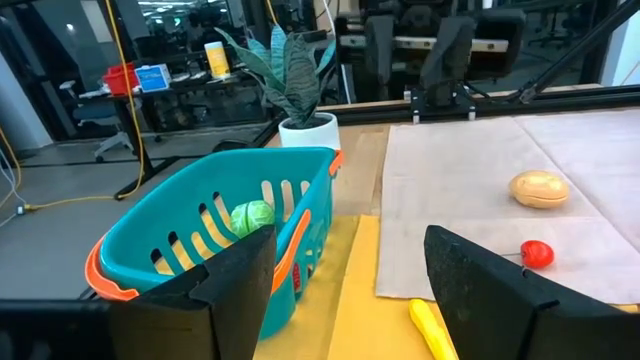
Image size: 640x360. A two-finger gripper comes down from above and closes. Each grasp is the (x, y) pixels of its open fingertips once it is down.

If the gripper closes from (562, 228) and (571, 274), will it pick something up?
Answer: No

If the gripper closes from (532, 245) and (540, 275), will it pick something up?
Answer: Yes

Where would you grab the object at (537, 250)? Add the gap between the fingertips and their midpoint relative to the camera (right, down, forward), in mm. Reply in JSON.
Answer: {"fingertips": [[523, 280], [546, 240]], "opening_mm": 64, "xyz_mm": [190, 68, 287]}

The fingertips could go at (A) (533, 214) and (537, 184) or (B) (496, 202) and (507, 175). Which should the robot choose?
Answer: A

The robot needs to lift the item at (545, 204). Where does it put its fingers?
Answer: [[492, 193], [584, 203]]

